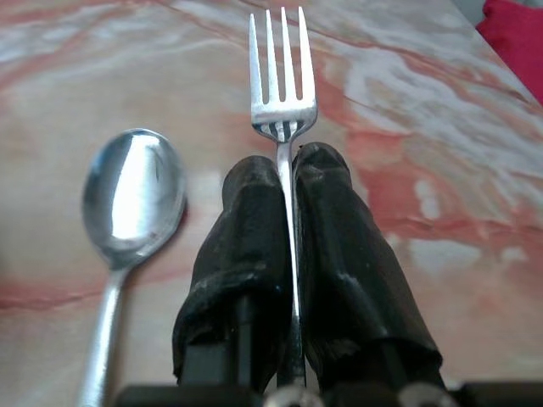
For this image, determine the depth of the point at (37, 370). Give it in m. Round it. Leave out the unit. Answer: 0.11
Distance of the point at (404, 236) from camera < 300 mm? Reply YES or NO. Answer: YES
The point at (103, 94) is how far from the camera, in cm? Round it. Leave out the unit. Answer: 19
